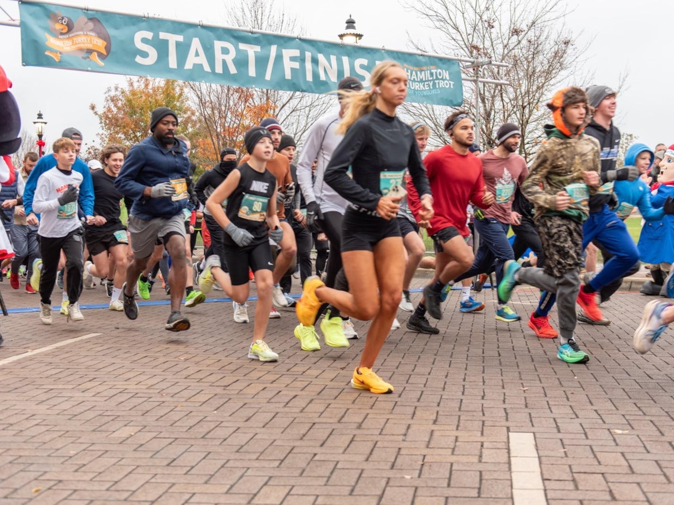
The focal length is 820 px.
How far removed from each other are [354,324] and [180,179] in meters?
2.57

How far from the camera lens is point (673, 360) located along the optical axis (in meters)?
6.81

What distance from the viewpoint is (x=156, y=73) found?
1218cm

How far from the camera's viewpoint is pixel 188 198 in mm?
9054

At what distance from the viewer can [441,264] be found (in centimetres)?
817

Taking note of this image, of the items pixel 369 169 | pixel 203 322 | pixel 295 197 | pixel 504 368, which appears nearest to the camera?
pixel 369 169

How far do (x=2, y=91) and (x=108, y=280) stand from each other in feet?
17.6

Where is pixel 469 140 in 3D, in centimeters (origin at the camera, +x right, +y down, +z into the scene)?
(128, -108, 795)

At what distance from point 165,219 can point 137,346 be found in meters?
1.46

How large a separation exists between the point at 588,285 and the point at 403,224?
201 cm

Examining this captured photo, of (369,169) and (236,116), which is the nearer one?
(369,169)

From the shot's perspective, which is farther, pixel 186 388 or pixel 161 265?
pixel 161 265

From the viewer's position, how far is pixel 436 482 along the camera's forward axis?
372cm

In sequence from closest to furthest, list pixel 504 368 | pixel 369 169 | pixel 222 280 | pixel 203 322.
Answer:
pixel 369 169, pixel 504 368, pixel 222 280, pixel 203 322

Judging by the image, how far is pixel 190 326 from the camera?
916 cm

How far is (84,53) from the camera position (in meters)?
11.6

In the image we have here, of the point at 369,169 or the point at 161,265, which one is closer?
the point at 369,169

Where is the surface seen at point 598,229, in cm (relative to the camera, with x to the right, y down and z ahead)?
(245, -22, 768)

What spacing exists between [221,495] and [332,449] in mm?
829

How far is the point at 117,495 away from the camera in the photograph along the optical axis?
358 cm

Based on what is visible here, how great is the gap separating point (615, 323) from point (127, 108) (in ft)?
156

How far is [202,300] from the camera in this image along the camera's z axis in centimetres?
919

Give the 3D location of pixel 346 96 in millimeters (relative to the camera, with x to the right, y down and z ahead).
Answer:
(77, -1234, 6500)
